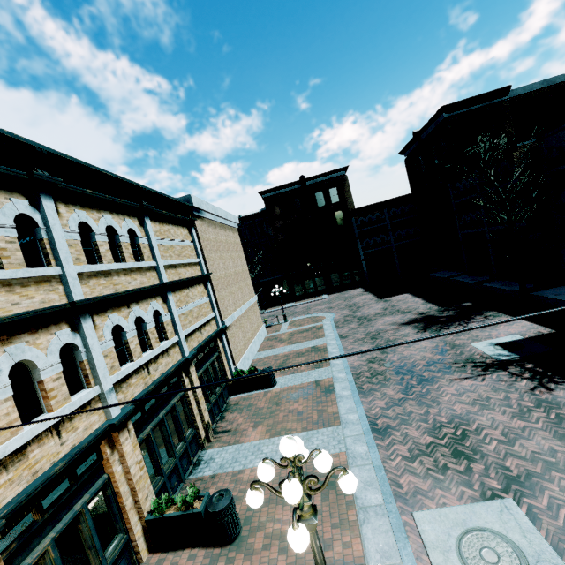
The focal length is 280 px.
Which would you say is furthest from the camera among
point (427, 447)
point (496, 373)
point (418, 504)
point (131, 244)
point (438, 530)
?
point (496, 373)

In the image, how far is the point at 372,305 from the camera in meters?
25.7

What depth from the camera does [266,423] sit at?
1095cm

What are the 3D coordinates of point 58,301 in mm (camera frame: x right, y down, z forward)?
(-4827, 409, 6094)

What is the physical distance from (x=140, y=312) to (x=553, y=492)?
10.9m

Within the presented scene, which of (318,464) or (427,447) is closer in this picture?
(318,464)

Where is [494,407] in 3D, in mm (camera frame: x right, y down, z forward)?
(6582, 3873, 8758)

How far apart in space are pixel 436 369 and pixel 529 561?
742 cm

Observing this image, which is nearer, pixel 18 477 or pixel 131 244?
pixel 18 477

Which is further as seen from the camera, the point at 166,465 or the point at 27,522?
the point at 166,465

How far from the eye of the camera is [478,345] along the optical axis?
12.9m

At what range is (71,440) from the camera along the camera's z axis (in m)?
5.62

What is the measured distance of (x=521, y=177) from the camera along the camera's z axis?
1695cm

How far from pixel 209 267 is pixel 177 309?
5.12 metres

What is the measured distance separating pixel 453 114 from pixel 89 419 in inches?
1249

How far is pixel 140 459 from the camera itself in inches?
285

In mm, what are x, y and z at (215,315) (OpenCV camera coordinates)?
(-3373, 1675, 14297)

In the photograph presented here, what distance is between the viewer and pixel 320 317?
1029 inches

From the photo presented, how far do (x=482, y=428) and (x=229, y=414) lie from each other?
924cm

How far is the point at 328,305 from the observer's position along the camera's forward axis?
3027cm

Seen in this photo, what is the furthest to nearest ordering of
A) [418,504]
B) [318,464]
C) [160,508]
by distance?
[160,508], [418,504], [318,464]

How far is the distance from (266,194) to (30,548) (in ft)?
117

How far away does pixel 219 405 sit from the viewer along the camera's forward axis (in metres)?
12.7
